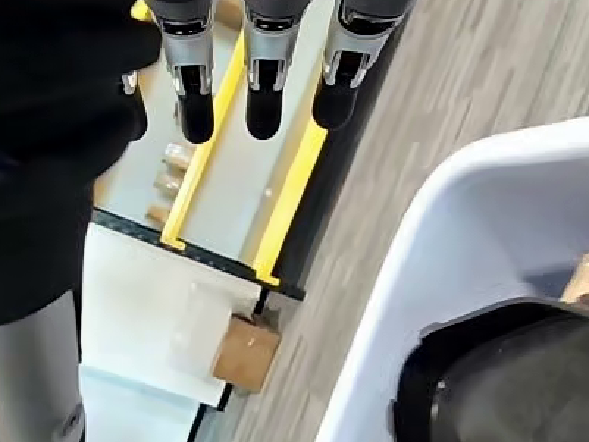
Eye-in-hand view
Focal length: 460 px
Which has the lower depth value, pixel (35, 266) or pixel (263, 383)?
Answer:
Pixel (35, 266)
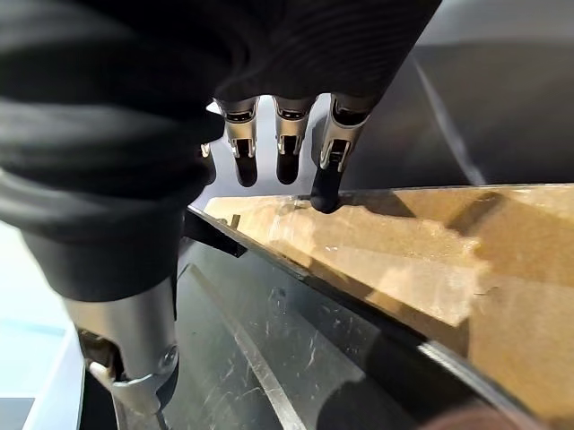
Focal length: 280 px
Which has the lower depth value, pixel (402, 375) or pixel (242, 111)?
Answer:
Pixel (402, 375)
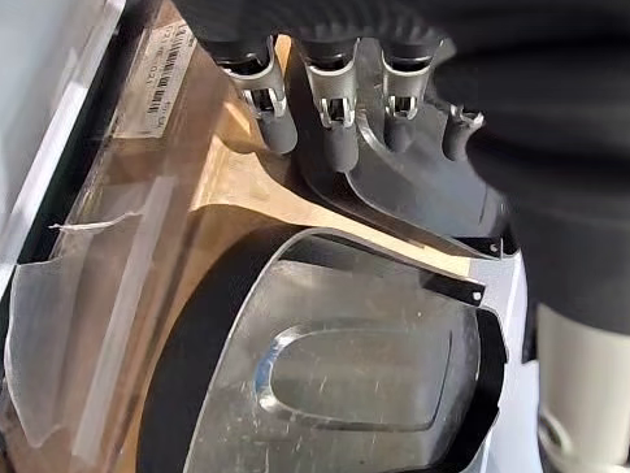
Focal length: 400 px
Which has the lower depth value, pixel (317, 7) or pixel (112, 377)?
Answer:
Pixel (317, 7)
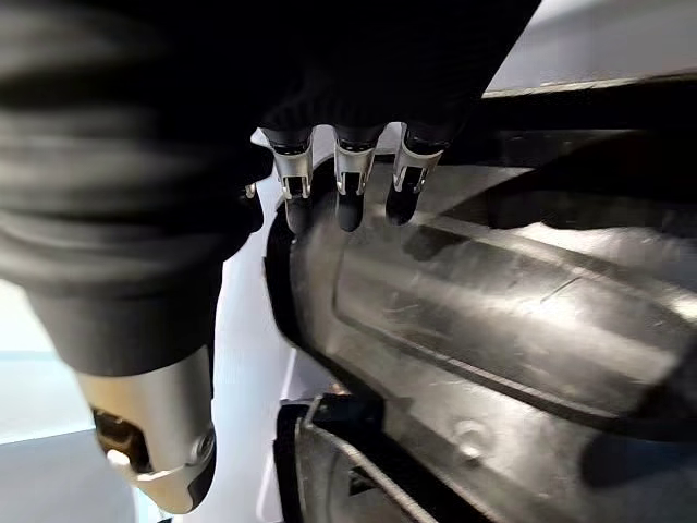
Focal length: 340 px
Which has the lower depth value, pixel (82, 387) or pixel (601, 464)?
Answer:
Pixel (82, 387)
